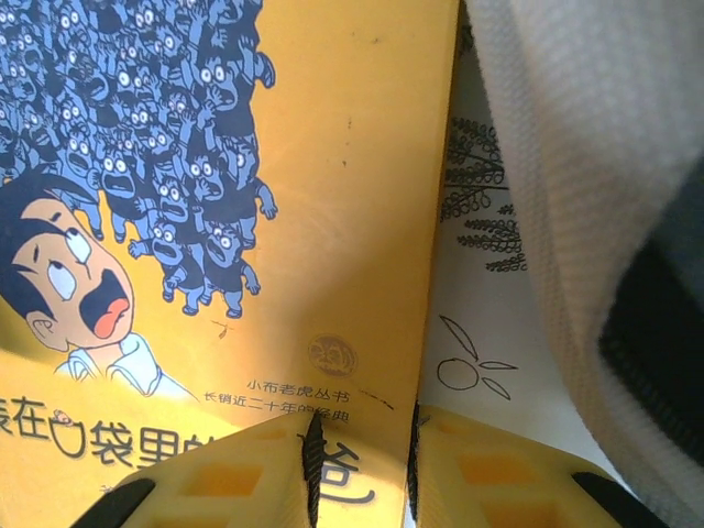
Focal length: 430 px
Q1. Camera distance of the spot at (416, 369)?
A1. 3.1 in

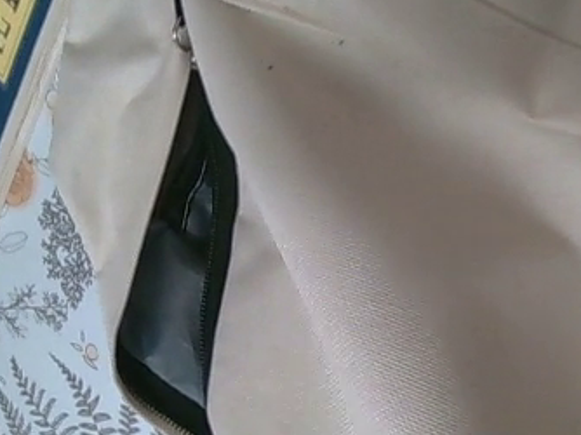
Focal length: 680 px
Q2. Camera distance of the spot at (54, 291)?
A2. 12.5 in

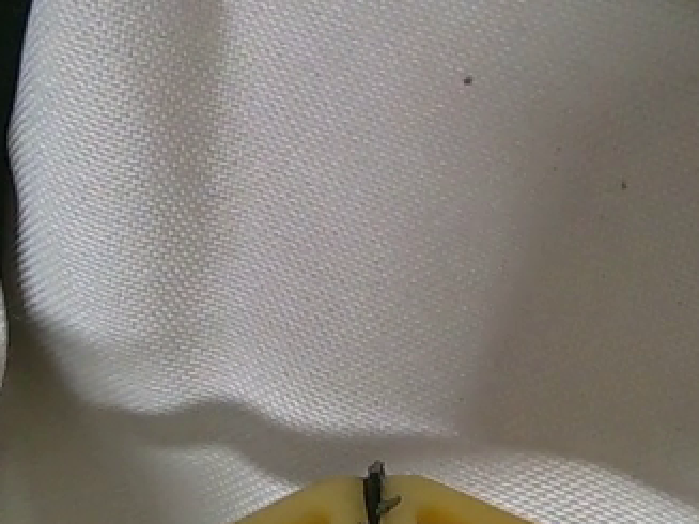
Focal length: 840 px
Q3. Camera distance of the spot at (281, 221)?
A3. 4.3 in

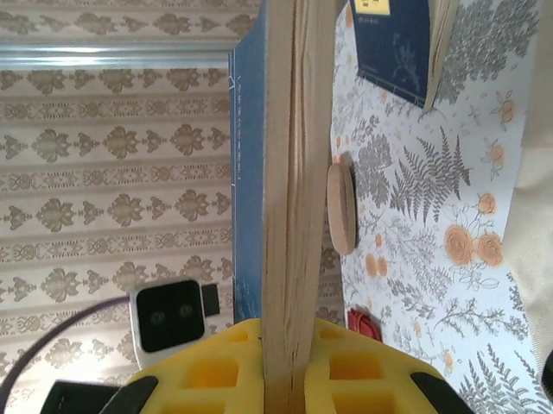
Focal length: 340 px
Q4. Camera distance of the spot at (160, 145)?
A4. 27.9 in

